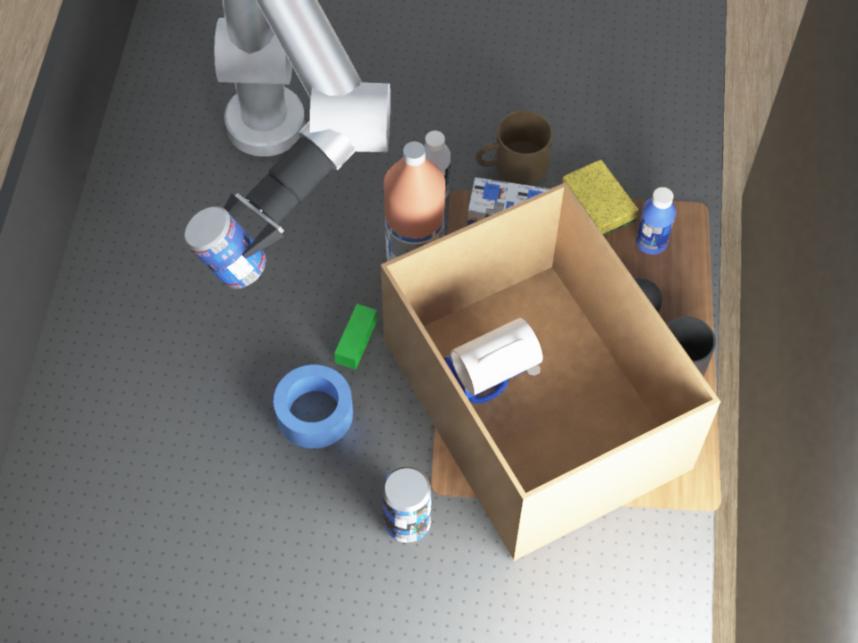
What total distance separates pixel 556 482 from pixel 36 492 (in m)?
0.766

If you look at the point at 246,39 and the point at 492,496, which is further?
the point at 246,39

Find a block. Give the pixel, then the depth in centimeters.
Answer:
(356,336), 217.0 centimeters

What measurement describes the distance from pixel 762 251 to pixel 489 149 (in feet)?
2.356

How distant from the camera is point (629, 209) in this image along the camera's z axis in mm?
2283

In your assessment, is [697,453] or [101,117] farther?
[101,117]

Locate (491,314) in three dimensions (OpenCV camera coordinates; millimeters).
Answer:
(96, -10, 2218)

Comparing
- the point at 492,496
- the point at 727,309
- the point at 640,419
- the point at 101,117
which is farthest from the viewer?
the point at 727,309

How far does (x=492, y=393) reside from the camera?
84.23 inches

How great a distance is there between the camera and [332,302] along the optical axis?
87.97 inches

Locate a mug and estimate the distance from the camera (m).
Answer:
(496, 355), 1.961 m

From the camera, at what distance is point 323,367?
6.965ft

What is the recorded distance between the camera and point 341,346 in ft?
7.091

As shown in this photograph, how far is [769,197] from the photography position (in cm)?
273.4

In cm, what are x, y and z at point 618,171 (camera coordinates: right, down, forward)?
(31.0, -24.6, 236.1)

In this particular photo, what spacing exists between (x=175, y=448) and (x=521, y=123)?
0.767 m

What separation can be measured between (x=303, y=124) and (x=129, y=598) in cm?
83.6

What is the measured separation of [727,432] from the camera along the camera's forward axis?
2808mm

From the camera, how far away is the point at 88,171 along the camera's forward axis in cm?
235.6
